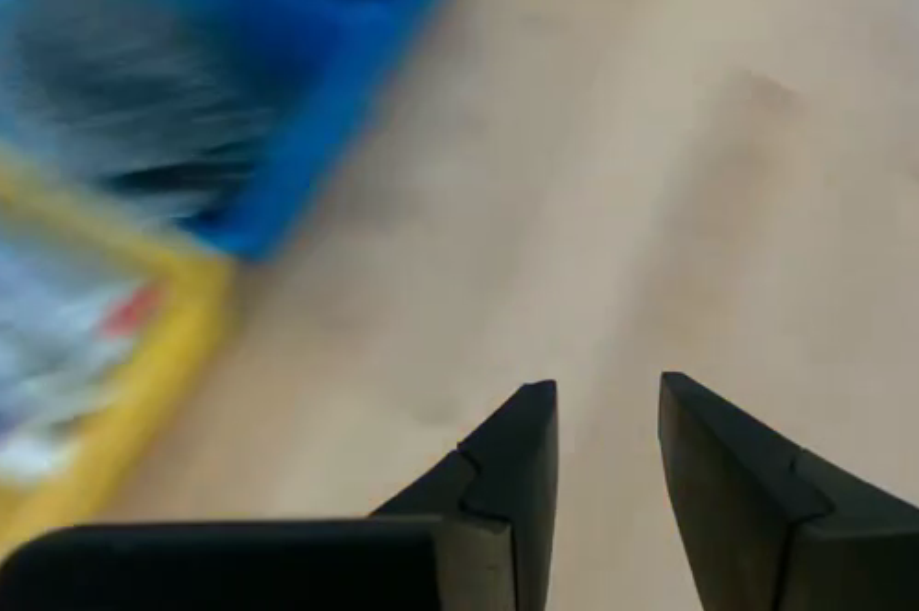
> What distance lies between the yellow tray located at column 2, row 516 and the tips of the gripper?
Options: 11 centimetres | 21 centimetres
21 centimetres
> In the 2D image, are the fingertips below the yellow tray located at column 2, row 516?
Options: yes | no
no
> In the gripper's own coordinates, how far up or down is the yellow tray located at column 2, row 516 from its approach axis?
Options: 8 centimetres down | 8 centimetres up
8 centimetres down
